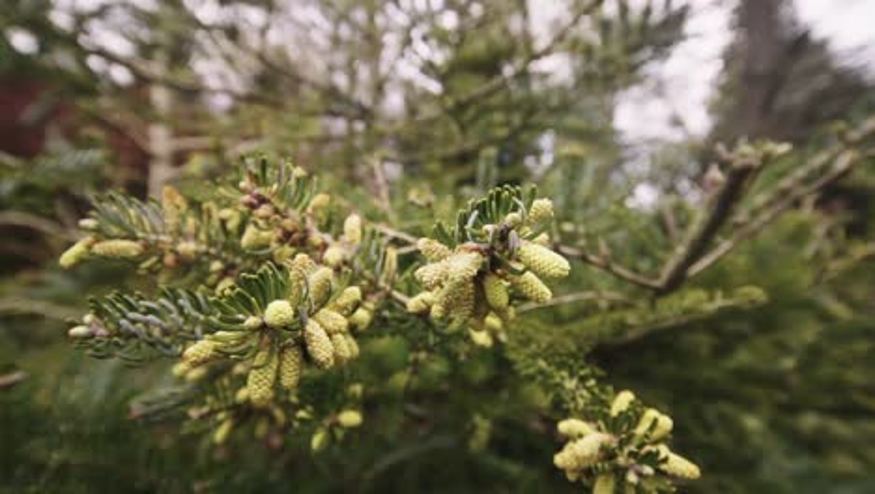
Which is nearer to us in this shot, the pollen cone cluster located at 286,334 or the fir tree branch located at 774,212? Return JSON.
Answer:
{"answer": "pollen cone cluster"}
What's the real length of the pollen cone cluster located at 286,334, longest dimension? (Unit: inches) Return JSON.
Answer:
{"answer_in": 1.7}
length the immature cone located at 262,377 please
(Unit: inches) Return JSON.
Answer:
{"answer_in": 0.5}
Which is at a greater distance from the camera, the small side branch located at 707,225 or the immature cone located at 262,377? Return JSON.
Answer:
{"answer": "small side branch"}
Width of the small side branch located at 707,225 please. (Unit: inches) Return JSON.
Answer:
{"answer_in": 0.3}
